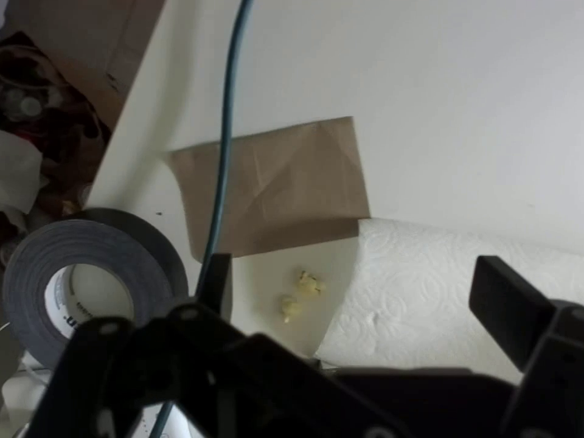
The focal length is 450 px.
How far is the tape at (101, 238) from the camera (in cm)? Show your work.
True size ~ 15.6 cm
Opposite edges: (7, 316), (167, 240)
Apparent size = sqrt((167 - 7)**2 + (316 - 240)**2) = 177 px
Distance = focal length * true size / apparent size = 450 * 15.6 / 177 = 39.7 cm
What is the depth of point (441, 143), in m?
0.38
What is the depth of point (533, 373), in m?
0.09
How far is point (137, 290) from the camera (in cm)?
38.0
